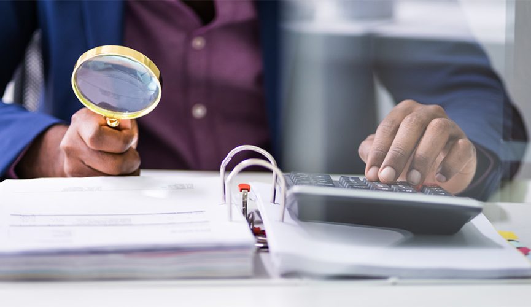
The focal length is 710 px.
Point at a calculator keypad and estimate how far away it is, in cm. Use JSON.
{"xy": [362, 184], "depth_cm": 61.8}
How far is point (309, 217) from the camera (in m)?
0.573
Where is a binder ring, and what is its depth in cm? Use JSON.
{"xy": [257, 164], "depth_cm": 56.5}
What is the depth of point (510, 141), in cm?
65.7
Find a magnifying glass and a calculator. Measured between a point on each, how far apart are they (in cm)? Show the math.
Magnifying glass: pixel (116, 83), depth ≈ 64.7 cm
Calculator: pixel (377, 203), depth ≈ 55.1 cm
Difference across the image ≈ 24.6 cm
Depth difference = 64.7 − 55.1 = 9.6 cm
Distance = √(difference across the image² + depth difference²) = √(24.6² + 9.6²) = 26.4 cm
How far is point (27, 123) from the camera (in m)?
0.814
